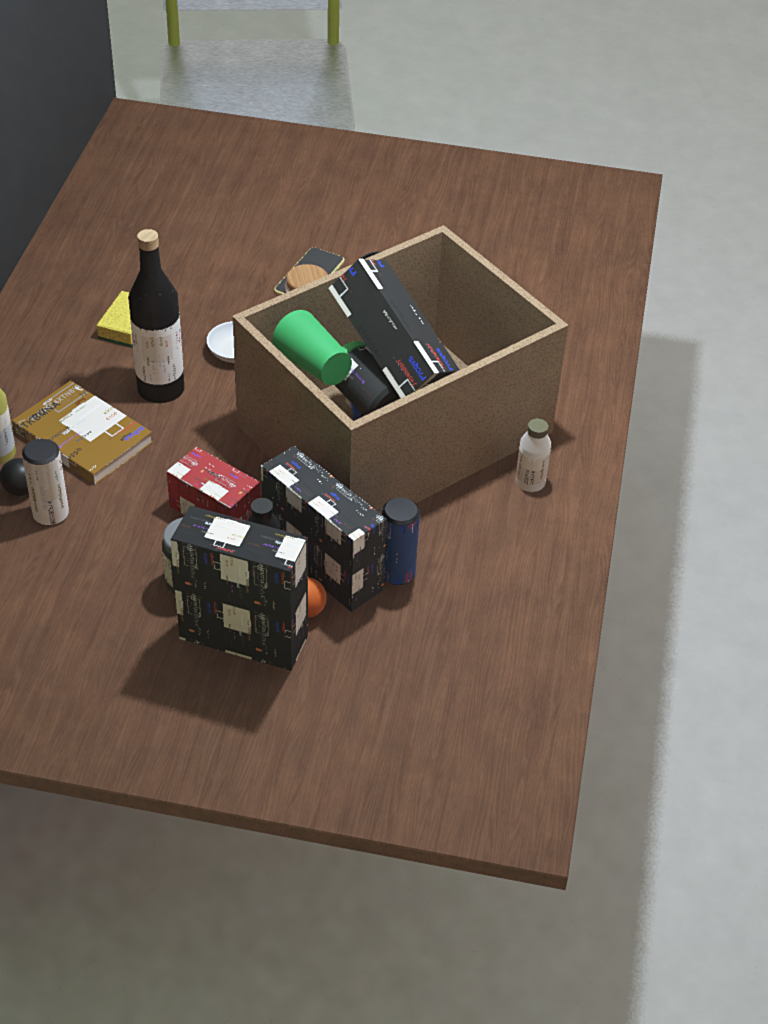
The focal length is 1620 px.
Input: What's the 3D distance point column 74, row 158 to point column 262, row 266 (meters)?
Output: About 0.5 m apart.
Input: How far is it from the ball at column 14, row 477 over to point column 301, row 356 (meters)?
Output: Roughly 0.5 m in a straight line.
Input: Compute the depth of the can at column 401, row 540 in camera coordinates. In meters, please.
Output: The depth is 2.3 m.
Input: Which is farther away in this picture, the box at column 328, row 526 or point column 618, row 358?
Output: Point column 618, row 358 is deeper.
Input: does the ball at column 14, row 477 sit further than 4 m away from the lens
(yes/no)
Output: no
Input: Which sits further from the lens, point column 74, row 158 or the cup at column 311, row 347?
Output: point column 74, row 158
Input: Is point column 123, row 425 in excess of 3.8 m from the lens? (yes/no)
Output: no
